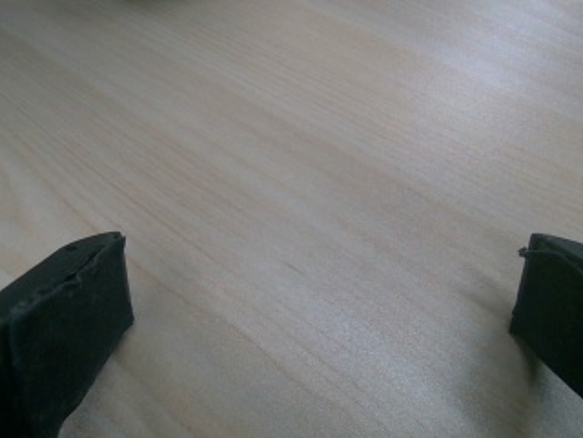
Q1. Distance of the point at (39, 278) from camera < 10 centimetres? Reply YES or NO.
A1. YES

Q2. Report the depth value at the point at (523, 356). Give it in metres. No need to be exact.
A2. 0.09

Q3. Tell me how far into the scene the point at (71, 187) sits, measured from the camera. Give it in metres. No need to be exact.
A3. 0.11

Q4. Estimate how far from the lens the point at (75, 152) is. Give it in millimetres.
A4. 119

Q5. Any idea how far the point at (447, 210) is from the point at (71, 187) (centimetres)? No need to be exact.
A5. 11

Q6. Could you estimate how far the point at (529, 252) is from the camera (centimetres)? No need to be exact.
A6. 8

